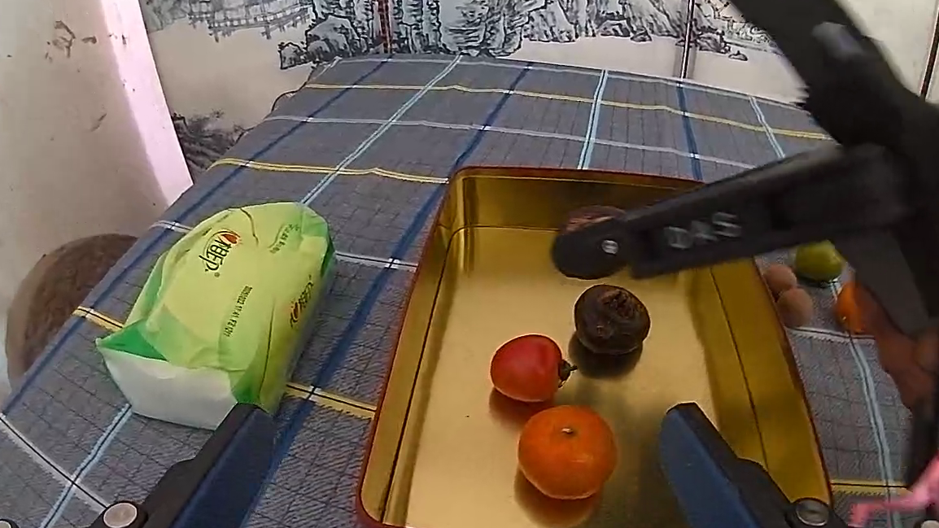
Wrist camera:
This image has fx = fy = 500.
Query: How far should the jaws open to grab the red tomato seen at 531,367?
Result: Approximately 32 millimeters.
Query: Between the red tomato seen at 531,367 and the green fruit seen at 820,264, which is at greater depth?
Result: The green fruit, I'd say.
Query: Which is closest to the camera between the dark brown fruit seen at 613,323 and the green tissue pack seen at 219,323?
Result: It's the green tissue pack.
